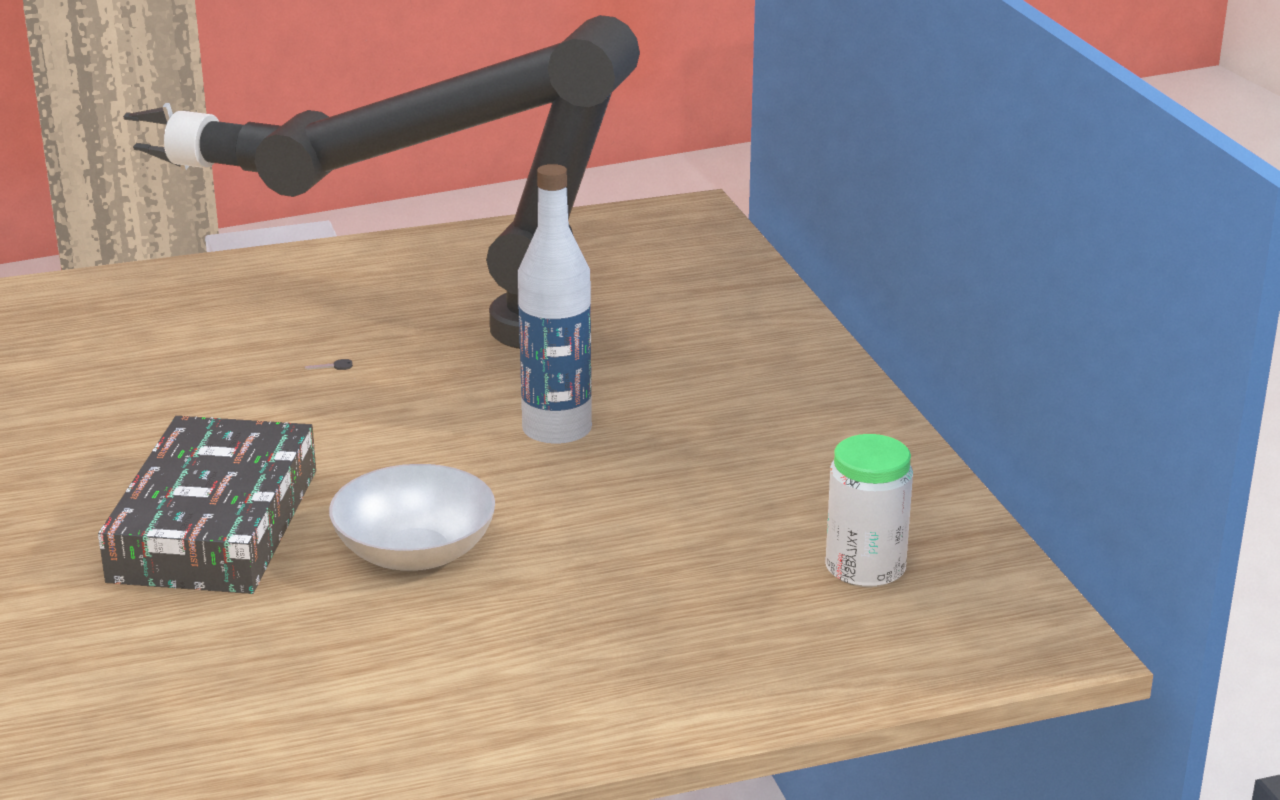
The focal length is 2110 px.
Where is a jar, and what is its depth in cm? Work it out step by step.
Pixel: (869, 510)
Endpoints: (865, 586), (873, 434)
Size in the image = sqrt((873 - 865)**2 + (586 - 434)**2) = 152 px
True size ~ 14.6 cm
Depth = focal length * true size / size in the image = 2110 * 14.6 / 152 = 202.7 cm
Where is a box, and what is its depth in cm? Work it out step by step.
Pixel: (209, 505)
Endpoints: (122, 497), (295, 510)
Size in the image = sqrt((295 - 122)**2 + (510 - 497)**2) = 173 px
True size ~ 17.0 cm
Depth = focal length * true size / size in the image = 2110 * 17.0 / 173 = 207.3 cm
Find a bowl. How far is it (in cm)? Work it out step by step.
Pixel: (412, 515)
Endpoints: (330, 517), (491, 517)
Size in the image = 491 - 330 = 161 px
True size ~ 15.8 cm
Depth = focal length * true size / size in the image = 2110 * 15.8 / 161 = 207.1 cm
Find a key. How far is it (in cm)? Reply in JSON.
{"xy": [336, 365], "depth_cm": 242.2}
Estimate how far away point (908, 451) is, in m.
1.996
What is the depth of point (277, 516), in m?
2.082
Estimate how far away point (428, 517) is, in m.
2.125
